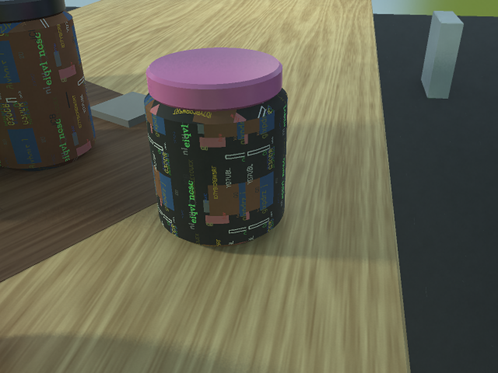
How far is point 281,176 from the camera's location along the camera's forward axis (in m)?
0.292

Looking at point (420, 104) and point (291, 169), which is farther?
point (420, 104)

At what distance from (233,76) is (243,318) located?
0.129 m

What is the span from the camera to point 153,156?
282mm

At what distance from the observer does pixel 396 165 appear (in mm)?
1800

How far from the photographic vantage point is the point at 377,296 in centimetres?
25.6

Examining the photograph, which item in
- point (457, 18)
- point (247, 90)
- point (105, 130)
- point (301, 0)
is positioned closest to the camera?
point (247, 90)

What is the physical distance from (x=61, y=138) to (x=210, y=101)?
0.187 m

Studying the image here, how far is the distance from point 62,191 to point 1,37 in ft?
0.381

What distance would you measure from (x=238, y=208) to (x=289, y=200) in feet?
0.247

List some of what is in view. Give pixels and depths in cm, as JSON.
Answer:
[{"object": "tile", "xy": [122, 109], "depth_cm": 48.2}]

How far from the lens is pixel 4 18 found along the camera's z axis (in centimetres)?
32.4

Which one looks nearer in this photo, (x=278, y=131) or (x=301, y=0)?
(x=278, y=131)

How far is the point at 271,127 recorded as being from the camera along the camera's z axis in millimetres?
264

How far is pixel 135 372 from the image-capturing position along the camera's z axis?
0.708 ft

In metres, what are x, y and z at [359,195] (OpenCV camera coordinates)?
(0.082, 0.007, 0.347)

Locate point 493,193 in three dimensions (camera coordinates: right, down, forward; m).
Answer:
(0.845, 0.023, 1.613)

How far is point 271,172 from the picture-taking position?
10.98 inches
